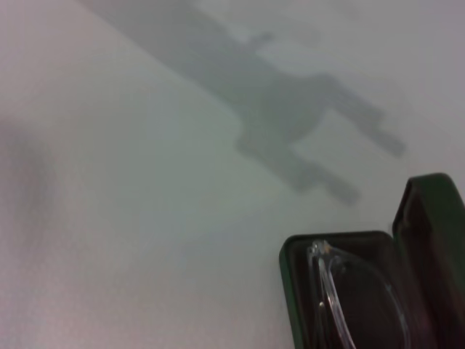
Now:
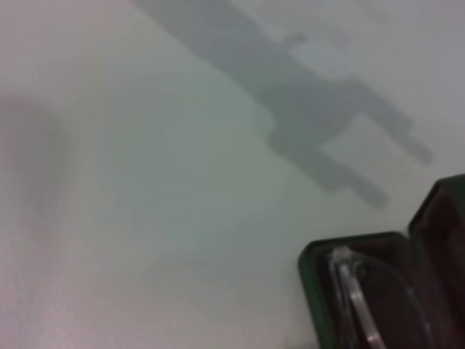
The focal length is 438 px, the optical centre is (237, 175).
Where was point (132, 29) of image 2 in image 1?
[109, 40]
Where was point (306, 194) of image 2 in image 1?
[289, 196]
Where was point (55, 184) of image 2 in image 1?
[35, 204]
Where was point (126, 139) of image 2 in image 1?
[105, 153]
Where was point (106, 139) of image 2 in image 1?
[85, 154]
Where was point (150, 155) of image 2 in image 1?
[130, 167]
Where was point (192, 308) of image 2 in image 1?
[176, 320]
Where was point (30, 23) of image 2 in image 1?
[8, 43]
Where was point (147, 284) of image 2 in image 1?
[129, 299]
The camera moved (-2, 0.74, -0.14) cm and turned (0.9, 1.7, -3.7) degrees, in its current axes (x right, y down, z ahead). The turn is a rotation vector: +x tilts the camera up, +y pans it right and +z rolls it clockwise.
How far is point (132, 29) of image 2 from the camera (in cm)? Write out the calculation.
In image 1: (109, 40)
Lens distortion: small
Without the rotation = (109, 40) rotated by (-0.9, -1.7, 3.7) degrees = (104, 38)
Parallax in x = 104 − 132 = -28 px
Pixels from centre = 104 − 237 = -133 px
Depth = (focal length × move right − pixels from centre × move ahead) / parallax = (438 × (-2) − (-133) × (-0.14)) / (-28) = (-876 − 18.62) / (-28) = -894.62 / (-28) = 32.0 cm
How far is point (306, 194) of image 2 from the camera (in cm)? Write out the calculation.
In image 1: (289, 196)
Lens distortion: small
Without the rotation = (289, 196) rotated by (-0.9, -1.7, 3.7) degrees = (274, 206)
Parallax in x = 274 − 306 = -32 px
Pixels from centre = 274 − 237 = 37 px
Depth = (focal length × move right − pixels from centre × move ahead) / parallax = (438 × (-2) − 37 × (-0.14)) / (-32) = (-876 − (-5.18)) / (-32) = -870.82 / (-32) = 27.2 cm
